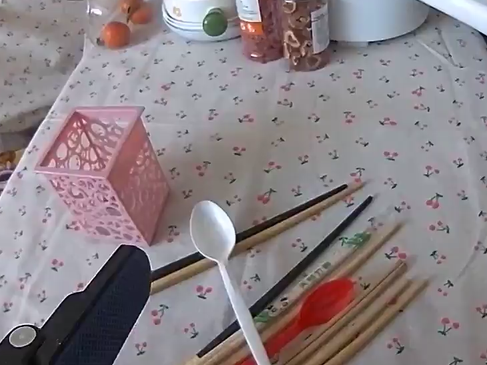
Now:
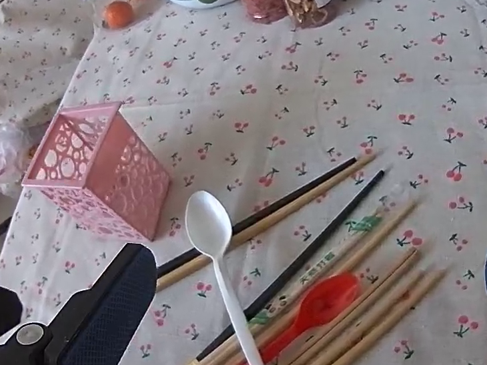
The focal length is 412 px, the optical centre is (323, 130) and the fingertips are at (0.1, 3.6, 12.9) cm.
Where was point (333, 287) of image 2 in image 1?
[331, 291]
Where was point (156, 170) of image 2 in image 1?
[159, 179]
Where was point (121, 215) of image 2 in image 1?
[129, 213]
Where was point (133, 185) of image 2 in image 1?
[141, 188]
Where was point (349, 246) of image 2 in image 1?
[343, 257]
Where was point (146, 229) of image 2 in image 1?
[147, 233]
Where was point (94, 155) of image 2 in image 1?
[117, 150]
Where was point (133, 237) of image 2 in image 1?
[131, 239]
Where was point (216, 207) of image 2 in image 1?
[221, 216]
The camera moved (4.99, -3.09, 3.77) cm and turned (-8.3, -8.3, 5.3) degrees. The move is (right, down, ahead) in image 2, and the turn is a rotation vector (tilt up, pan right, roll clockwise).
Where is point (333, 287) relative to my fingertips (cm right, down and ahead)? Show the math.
Same point in image 1: (331, 291)
Lens distortion: small
Without the rotation = (331, 291) rotated by (8.3, 8.3, -5.3) degrees = (401, 223)
Shift in x = 401 - 333 = 68 px
Pixels from centre = 401 - 323 = 78 px
Depth = (focal length * move right - pixels from centre * move ahead) / shift = (412 * 4.99 - 78 * 3.77) / 68 = (2055.88 - 294.06) / 68 = 1761.82 / 68 = 25.9 cm
Right of the camera: about 0.6 cm
Down from the camera: about 10.4 cm
From the fingertips = (right, down, depth) - fingertips = (0.6, 10.4, 25.9) - (0.1, 3.6, 12.9) = (0.5, 6.8, 13.0) cm
If I closed now, would that point be between the fingertips? no
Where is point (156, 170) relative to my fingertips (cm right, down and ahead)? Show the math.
Same point in image 1: (159, 179)
Lens distortion: large, but it has little effect on this depth
Without the rotation = (159, 179) rotated by (8.3, 8.3, -5.3) degrees = (228, 130)
Shift in x = 228 - 156 = 72 px
Pixels from centre = 228 - 323 = -95 px
Depth = (focal length * move right - pixels from centre * move ahead) / shift = (412 * 4.99 - (-95) * 3.77) / 72 = (2055.88 - (-358.15)) / 72 = 2414.03 / 72 = 33.5 cm
Right of the camera: about -14.5 cm
Down from the camera: about 3.4 cm
From the fingertips = (right, down, depth) - fingertips = (-14.5, 3.4, 33.5) - (0.1, 3.6, 12.9) = (-14.6, -0.2, 20.6) cm
If I closed now, would that point be between the fingertips? no
